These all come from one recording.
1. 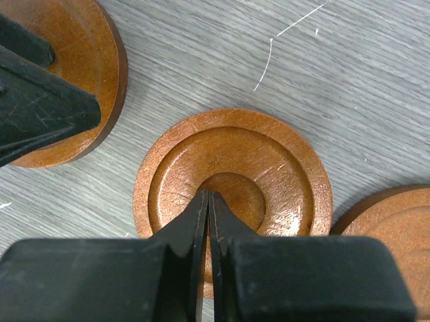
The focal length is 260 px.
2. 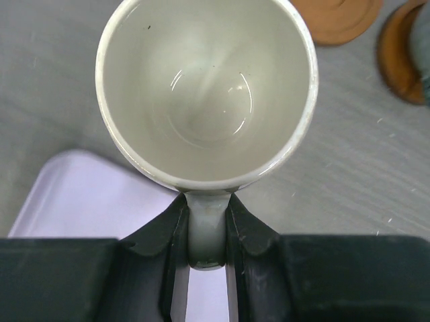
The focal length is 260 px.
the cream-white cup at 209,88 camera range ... 0.153 meters
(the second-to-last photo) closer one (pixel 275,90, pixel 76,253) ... pixel 76,253
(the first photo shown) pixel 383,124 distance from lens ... 0.141 meters
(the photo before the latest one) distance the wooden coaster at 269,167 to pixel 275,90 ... 0.042 meters
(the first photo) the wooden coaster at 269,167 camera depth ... 0.142 meters
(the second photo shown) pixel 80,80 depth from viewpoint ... 0.243 meters
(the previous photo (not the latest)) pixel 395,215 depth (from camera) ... 0.137 meters
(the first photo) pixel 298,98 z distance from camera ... 0.143 meters
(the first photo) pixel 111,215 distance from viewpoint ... 0.163 meters
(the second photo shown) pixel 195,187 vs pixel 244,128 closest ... pixel 195,187
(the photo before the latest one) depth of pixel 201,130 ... 0.141 meters
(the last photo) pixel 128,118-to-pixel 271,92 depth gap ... 0.021 meters
